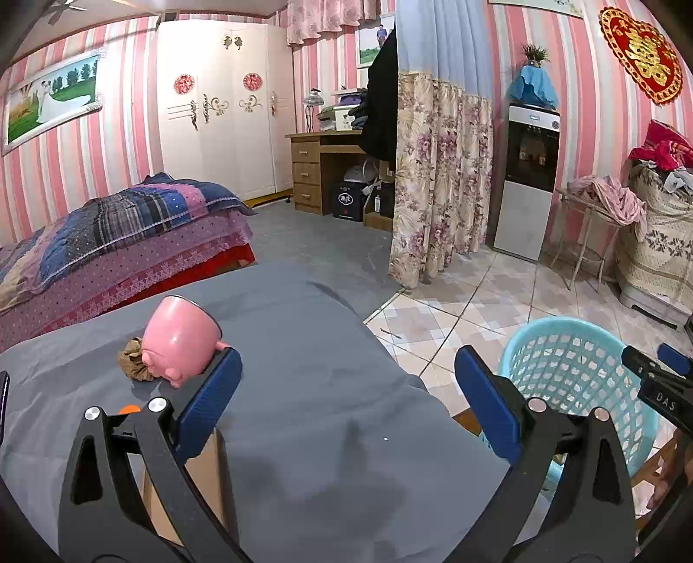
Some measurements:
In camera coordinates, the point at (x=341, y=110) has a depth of 2077 millimetres.
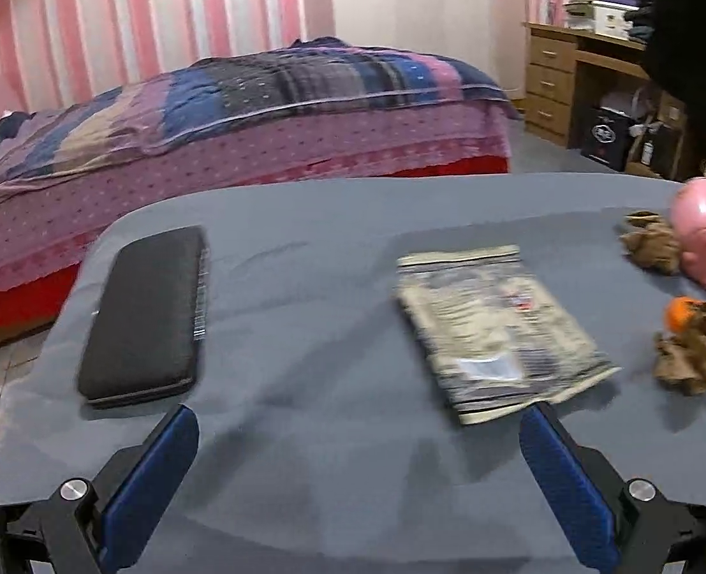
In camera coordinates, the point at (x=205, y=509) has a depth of 142 millimetres.
